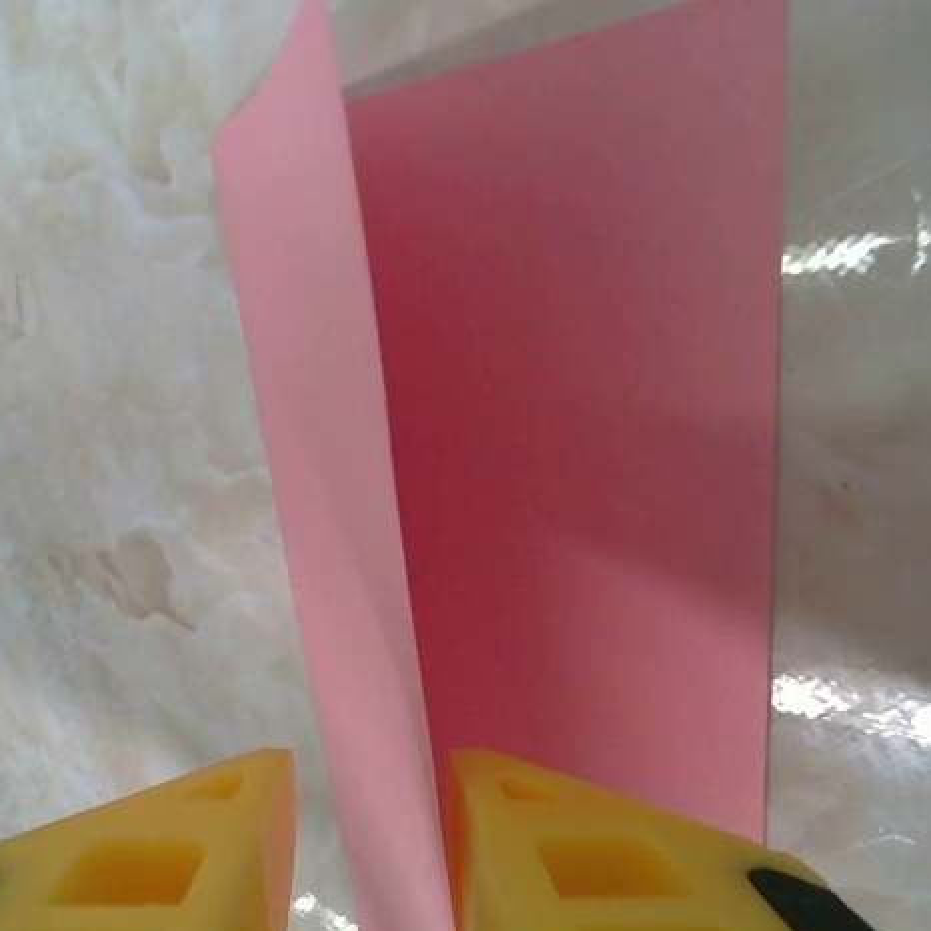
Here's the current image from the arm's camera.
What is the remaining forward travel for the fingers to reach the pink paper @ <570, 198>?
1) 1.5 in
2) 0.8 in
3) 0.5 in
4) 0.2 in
1) 1.5 in
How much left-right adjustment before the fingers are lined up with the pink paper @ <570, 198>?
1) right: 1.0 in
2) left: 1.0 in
1) right: 1.0 in
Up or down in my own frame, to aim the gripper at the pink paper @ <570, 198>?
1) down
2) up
2) up
